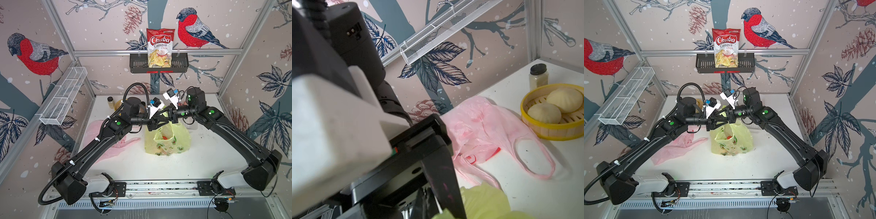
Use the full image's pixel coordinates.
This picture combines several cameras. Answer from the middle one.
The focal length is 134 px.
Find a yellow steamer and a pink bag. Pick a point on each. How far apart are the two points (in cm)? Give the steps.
Yellow steamer: pixel (558, 132), depth ≈ 36.6 cm
Pink bag: pixel (480, 127), depth ≈ 53.3 cm
Difference across the image ≈ 14.5 cm
Depth difference = 53.3 - 36.6 = 16.7 cm
Distance = √(difference across the image² + depth difference²) = √(14.5² + 16.7²) = 22.1 cm
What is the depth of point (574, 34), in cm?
48.4
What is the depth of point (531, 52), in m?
0.66
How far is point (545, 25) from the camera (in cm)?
56.7
